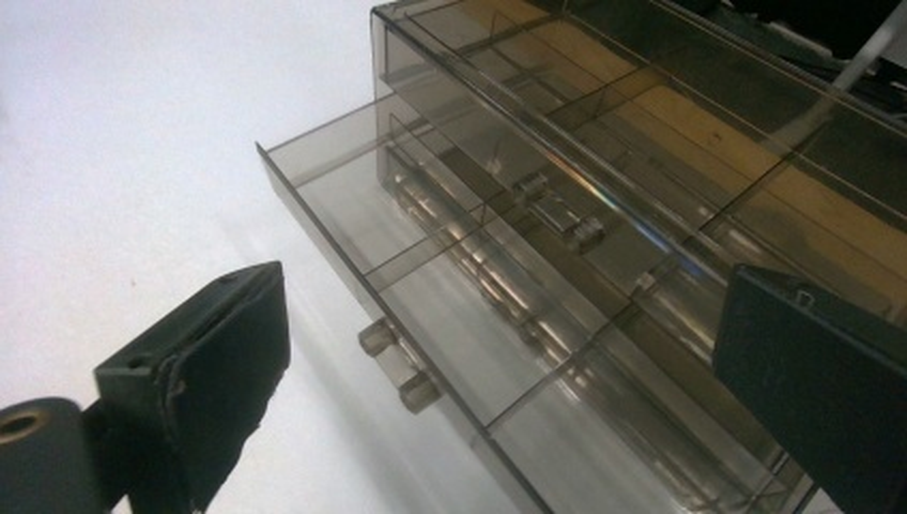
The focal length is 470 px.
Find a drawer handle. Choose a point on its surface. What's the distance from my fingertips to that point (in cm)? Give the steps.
Where the fingertips would meet: at (489, 283), depth ≈ 11.2 cm
Drawer handle: at (381, 345), depth ≈ 16.5 cm
Ahead = object depth - fingertip depth = 16.5 - 11.2 = 5.3 cm
Right of the fingertips ≈ -3.4 cm
Down from the fingertips ≈ 2.5 cm
Distance = sqrt(ahead^2 + right^2 + down^2) = sqrt(5.3^2 + (-3.4)^2 + 2.5^2) = 6.8 cm
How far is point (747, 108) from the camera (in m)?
0.213
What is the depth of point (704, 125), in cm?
22.3
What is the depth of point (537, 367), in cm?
21.8
